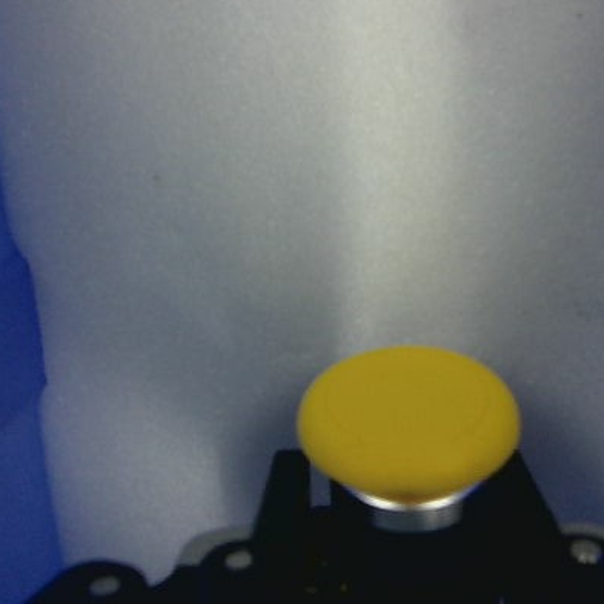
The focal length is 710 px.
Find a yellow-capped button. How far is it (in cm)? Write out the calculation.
Location: (406, 423)
Endpoints: (298, 424), (518, 424)
Span in pixels = 518 - 298 = 220 px
Real span: about 3.9 cm
Depth = focal length * real span / span in pixels = 710 * 3.9 / 220 = 12.6 cm
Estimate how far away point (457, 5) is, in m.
0.132
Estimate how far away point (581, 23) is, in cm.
13.0
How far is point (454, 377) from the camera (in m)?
0.136
